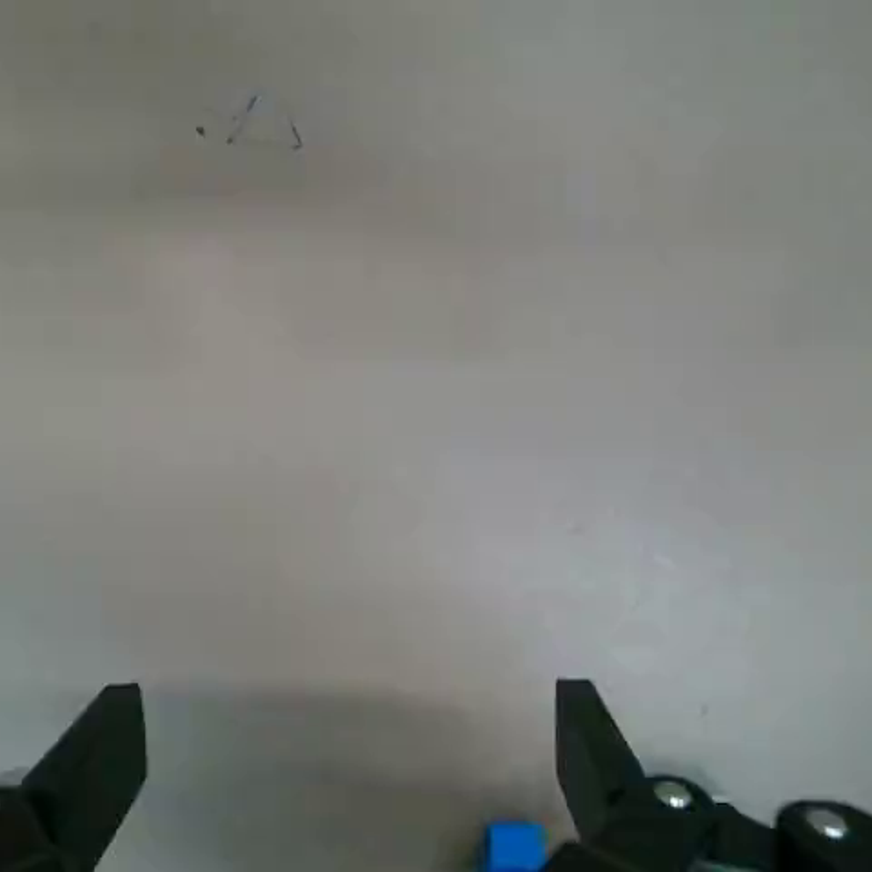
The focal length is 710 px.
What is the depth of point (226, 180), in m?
0.21
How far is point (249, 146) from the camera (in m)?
0.21
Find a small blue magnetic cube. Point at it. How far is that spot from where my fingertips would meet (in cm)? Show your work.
Where the fingertips would meet: at (356, 685), depth ≈ 15.6 cm
Small blue magnetic cube: at (515, 843), depth ≈ 26.8 cm
Ahead = object depth − fingertip depth = 26.8 − 15.6 = 11.2 cm
Right of the fingertips ≈ 5.5 cm
Down from the fingertips ≈ 10.1 cm
Distance = √(ahead² + right² + down²) = √(11.2² + 5.5² + 10.1²) = 16.1 cm
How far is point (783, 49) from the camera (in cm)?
20.1
